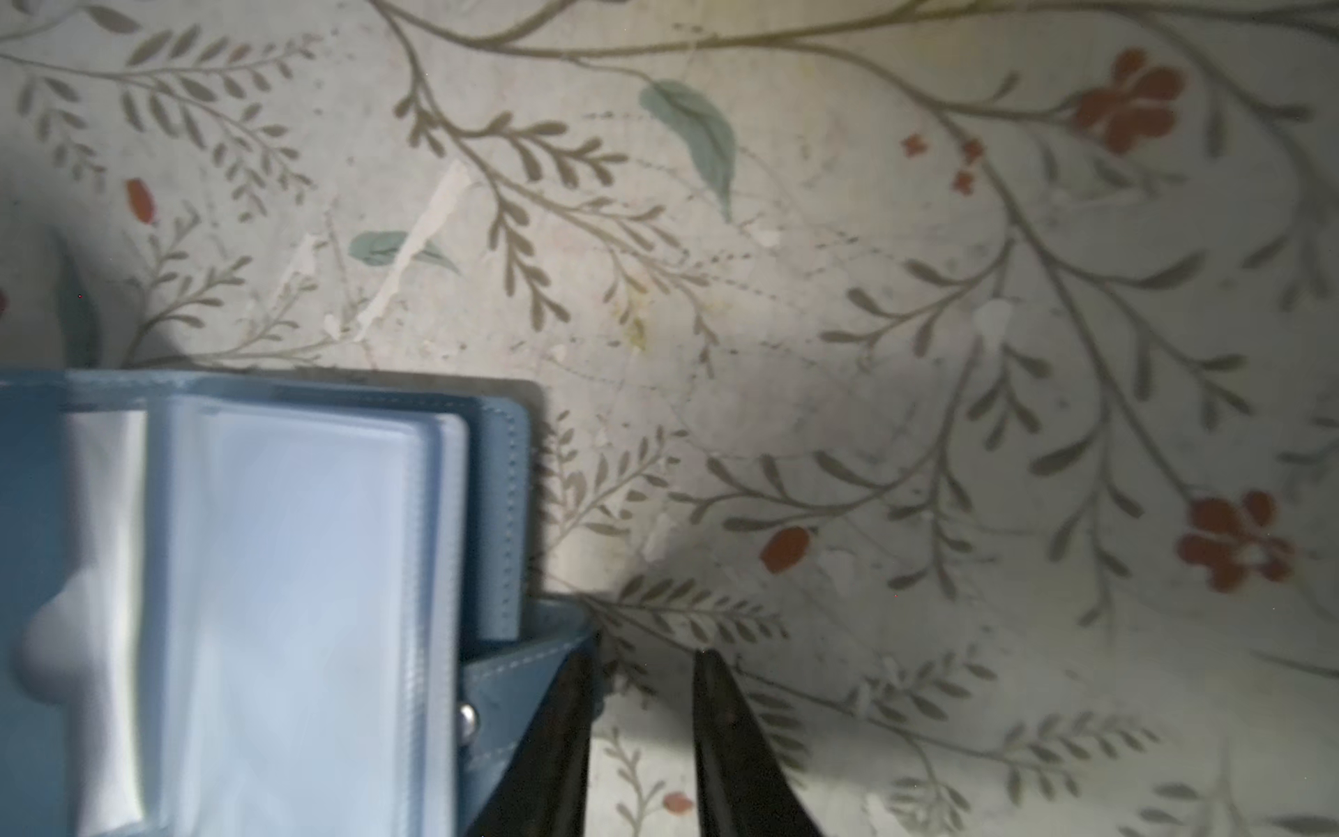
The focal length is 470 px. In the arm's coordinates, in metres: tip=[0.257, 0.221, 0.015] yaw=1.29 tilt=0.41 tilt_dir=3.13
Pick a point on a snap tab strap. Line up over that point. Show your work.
Snap tab strap: at (522, 673)
Going straight down, the gripper lands at: (655, 661)
Offset right in the picture ≈ -0.026 m
Offset up in the picture ≈ 0.002 m
Picture right, in the arm's axes = (cos(yaw), sin(yaw)) = (cos(1.29), sin(1.29)) = (0.277, 0.961)
Picture up, in the arm's axes = (-sin(yaw), cos(yaw)) = (-0.961, 0.277)
Move = offset right × picture right + offset up × picture up = -0.026 × (0.277, 0.961) + 0.002 × (-0.961, 0.277) = (-0.009, -0.024) m
New position = tip + move = (0.257, 0.221) + (-0.009, -0.024) = (0.248, 0.197) m
Length of the move = √((-0.009)² + (-0.024)²) = 0.026 m
Lined up before moving (within 0.02 m)? 0.026 ≥ 0.02, so no
